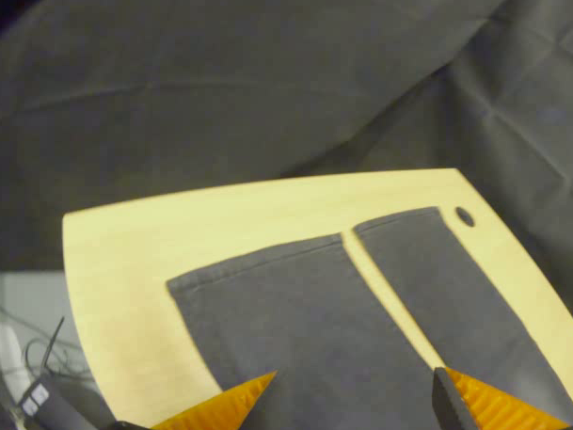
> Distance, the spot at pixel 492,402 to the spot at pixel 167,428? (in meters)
0.124 metres.
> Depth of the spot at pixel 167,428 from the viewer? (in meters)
0.075 metres.
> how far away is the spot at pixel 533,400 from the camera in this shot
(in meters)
0.260 metres.
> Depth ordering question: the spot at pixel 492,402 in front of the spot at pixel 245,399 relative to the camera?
Yes.
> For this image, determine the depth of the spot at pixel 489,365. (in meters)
0.303 metres.
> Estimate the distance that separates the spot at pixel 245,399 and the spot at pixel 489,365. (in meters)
0.393 metres.
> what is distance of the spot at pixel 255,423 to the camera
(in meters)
0.092 metres.
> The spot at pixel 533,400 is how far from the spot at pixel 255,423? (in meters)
0.484 metres.
